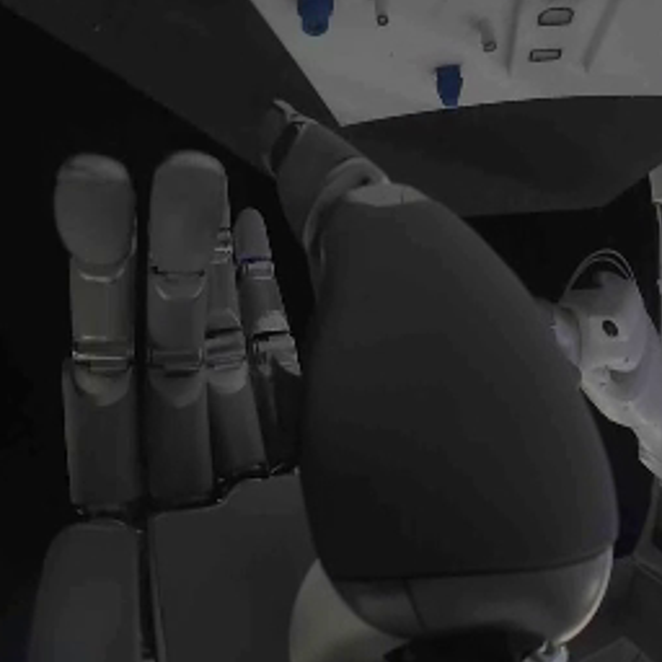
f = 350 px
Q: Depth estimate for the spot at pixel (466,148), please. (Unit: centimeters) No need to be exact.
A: 38 cm
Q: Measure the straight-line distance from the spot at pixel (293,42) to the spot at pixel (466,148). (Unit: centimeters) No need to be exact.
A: 26 cm
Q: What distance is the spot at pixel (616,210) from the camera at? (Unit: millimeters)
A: 1152 mm
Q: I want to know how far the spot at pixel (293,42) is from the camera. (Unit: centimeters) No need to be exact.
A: 21 cm
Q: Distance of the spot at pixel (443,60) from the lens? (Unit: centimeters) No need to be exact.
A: 22 cm
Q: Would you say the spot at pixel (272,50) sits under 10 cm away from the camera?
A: No
